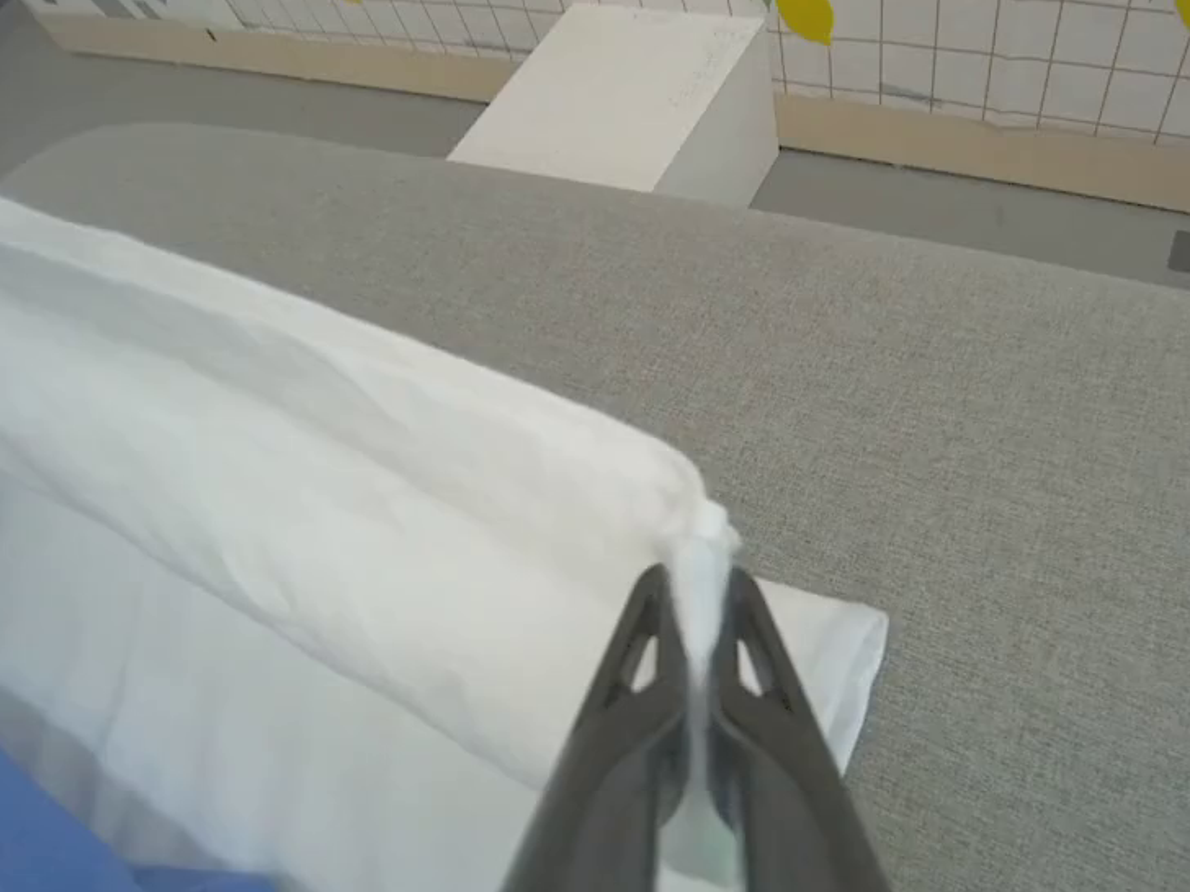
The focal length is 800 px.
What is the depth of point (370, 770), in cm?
22.9
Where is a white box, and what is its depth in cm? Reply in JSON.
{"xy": [635, 110], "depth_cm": 74.1}
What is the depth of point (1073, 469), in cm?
24.0
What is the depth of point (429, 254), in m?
0.35
